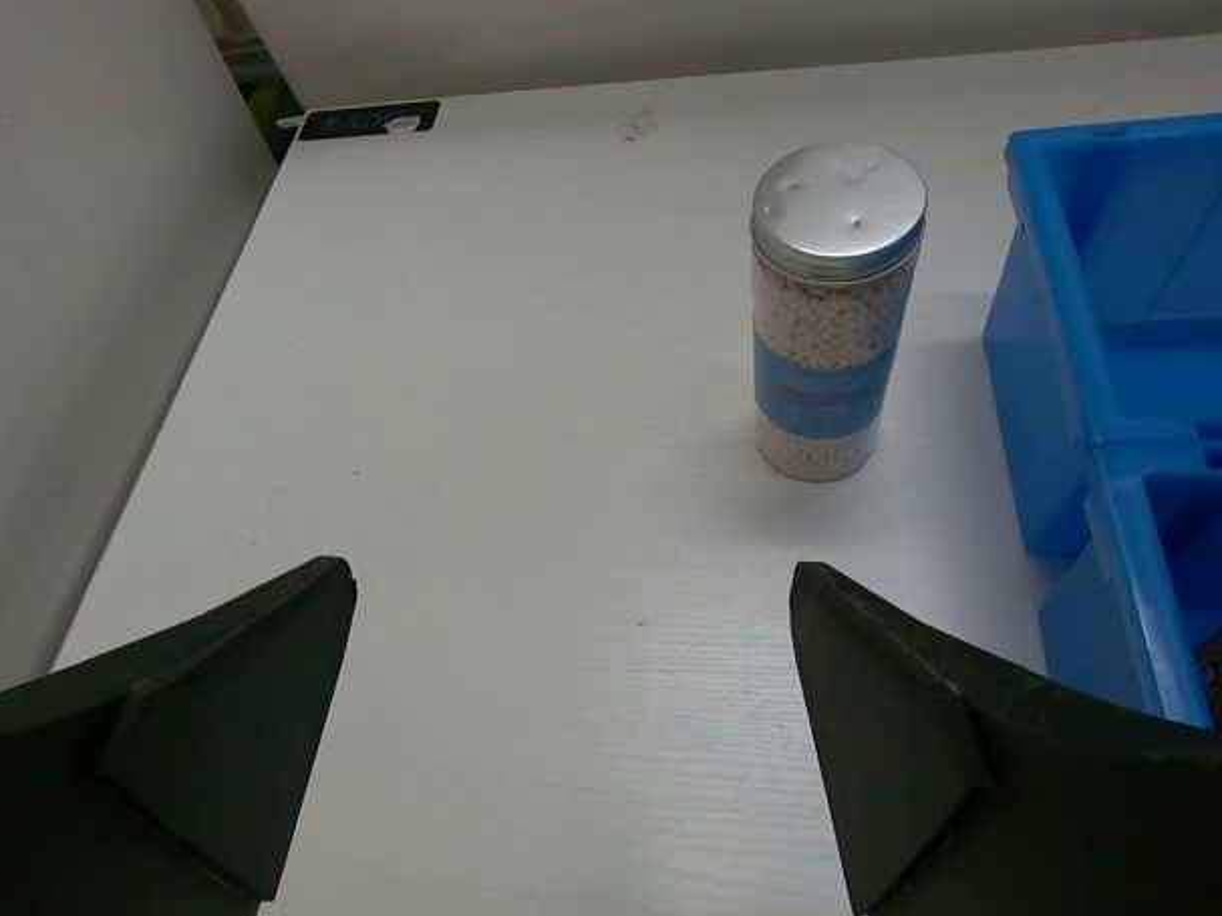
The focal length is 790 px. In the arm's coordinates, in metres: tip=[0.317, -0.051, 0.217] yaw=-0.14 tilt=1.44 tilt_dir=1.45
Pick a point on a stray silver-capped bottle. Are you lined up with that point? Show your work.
Stray silver-capped bottle: pixel (840, 210)
Spot straight below the gripper: (653, 794)
Offset right in the image ≈ 0.081 m
Offset up in the image ≈ 0.158 m
Image right, in the arm's axes = (cos(yaw), sin(yaw)) = (cos(-0.14), sin(-0.14)) = (0.990, -0.140)
Image up, in the arm's axes = (-sin(yaw), cos(yaw)) = (0.140, 0.990)
Move = offset right · image right + offset up · image up = 0.081 · (0.990, -0.140) + 0.158 · (0.140, 0.990) = (0.102, 0.145) m
Goal = tip + move = (0.317, -0.051) + (0.102, 0.145) = (0.419, 0.094) m
Distance to move = √(0.102² + 0.145²) = 0.177 m
Lined up (within 0.02 m)? 0.177 ≥ 0.02, so no
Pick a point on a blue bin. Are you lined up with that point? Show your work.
Blue bin: pixel (1122, 315)
Spot straight below the gripper: (653, 794)
Offset right in the image ≈ 0.241 m
Offset up in the image ≈ 0.214 m
Image right, in the arm's axes = (cos(yaw), sin(yaw)) = (cos(-0.14), sin(-0.14)) = (0.990, -0.140)
Image up, in the arm's axes = (-sin(yaw), cos(yaw)) = (0.140, 0.990)
Move = offset right · image right + offset up · image up = 0.241 · (0.990, -0.140) + 0.214 · (0.140, 0.990) = (0.269, 0.178) m
Goal = tip + move = (0.317, -0.051) + (0.269, 0.178) = (0.586, 0.127) m
Distance to move = √(0.269² + 0.178²) = 0.323 m
Lined up (within 0.02 m)? 0.323 ≥ 0.02, so no
